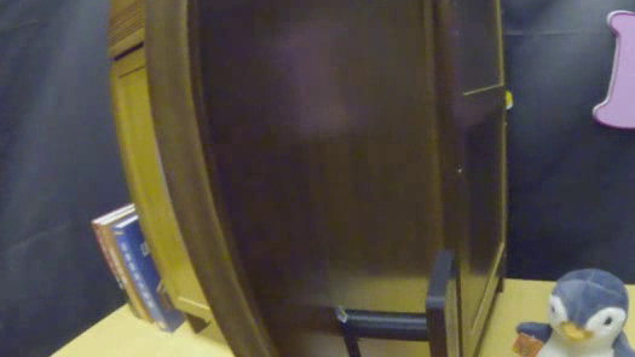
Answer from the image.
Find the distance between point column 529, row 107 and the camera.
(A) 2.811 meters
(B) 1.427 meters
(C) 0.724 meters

C

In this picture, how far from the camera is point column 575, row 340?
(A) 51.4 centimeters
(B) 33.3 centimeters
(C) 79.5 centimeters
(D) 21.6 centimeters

B

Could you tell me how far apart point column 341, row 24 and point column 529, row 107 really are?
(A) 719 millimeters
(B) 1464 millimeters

A

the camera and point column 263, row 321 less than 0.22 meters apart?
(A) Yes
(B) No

A

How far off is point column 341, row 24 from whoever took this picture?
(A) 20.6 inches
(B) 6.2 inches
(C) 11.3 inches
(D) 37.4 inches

B

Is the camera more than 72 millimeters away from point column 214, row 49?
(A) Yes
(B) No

A

